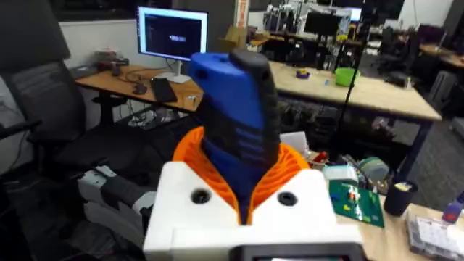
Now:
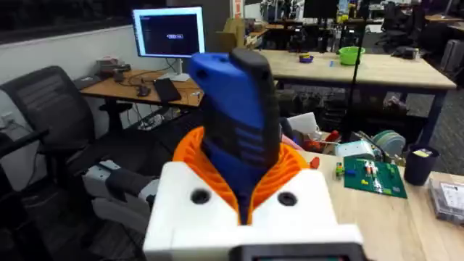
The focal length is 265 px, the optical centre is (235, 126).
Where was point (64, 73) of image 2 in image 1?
[61, 61]
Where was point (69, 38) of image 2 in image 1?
[71, 25]
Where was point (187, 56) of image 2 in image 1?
[187, 59]
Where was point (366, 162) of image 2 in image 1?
[350, 187]
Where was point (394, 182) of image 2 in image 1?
[373, 210]
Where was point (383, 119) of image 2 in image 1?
[370, 141]
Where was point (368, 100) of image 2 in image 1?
[358, 121]
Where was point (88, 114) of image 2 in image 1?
[81, 105]
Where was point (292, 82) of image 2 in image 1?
[286, 96]
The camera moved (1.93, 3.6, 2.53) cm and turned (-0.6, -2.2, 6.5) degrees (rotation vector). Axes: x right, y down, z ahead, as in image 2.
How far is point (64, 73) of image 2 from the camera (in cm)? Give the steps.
Match in image 1: (61, 61)
Lens distortion: small
Corrected for the turn = (61, 61) rotated by (0.6, 2.2, -6.5) degrees = (69, 79)
Shift in y = 79 - 73 = 6 px, too small to triangulate
Depth by eye ≈ 179.7 cm
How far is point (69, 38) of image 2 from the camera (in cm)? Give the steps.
Match in image 1: (71, 25)
Lens distortion: small
Corrected for the turn = (71, 25) rotated by (0.6, 2.2, -6.5) degrees = (74, 43)
Shift in x = 74 - 69 = 5 px, too small to triangulate
Depth by eye ≈ 220.8 cm
